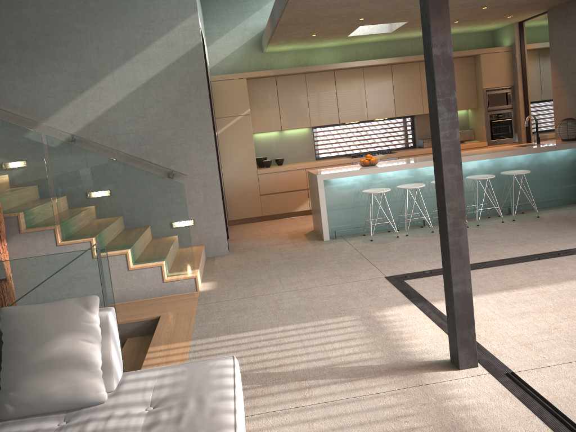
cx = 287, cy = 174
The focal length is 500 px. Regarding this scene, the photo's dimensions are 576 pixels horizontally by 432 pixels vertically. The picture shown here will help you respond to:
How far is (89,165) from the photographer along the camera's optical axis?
16.3ft

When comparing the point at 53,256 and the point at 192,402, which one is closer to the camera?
the point at 192,402

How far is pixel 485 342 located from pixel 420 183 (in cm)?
349

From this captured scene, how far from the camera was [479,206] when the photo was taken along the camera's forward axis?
23.3 ft

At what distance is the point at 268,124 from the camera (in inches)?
344

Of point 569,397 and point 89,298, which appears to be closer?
point 89,298

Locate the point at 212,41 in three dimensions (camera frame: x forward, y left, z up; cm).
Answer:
(890, 135, 237)

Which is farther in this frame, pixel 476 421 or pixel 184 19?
pixel 184 19

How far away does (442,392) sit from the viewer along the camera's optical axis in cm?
278

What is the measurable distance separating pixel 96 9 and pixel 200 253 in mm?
3259

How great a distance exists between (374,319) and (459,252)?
48.0 inches

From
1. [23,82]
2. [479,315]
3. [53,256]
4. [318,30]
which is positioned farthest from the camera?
[318,30]

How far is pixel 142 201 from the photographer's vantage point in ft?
16.6

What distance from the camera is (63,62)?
612cm

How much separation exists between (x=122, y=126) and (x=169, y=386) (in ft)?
14.6

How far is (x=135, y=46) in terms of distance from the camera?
6.21m

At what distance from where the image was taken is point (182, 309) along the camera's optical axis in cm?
464

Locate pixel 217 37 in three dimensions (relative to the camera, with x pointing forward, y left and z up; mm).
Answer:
(8906, 1255, 2442)

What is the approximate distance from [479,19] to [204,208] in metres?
5.40

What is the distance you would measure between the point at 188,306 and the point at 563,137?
5.99 m

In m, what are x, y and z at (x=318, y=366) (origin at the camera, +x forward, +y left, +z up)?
(3.25, -0.20, -1.26)

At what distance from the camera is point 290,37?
7775 mm

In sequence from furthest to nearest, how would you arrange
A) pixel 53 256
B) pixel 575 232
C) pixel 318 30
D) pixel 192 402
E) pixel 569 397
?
pixel 318 30 → pixel 575 232 → pixel 53 256 → pixel 569 397 → pixel 192 402
